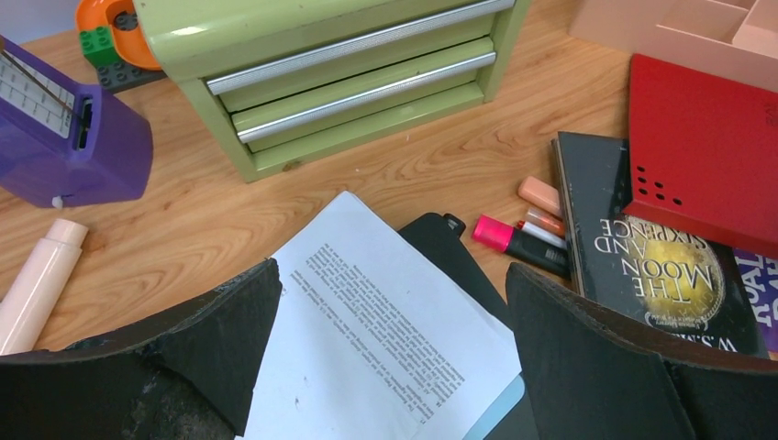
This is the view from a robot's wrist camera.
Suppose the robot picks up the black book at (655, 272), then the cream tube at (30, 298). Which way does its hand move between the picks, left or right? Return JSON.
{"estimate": "left"}
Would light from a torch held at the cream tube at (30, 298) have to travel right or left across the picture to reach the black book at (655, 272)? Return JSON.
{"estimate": "right"}
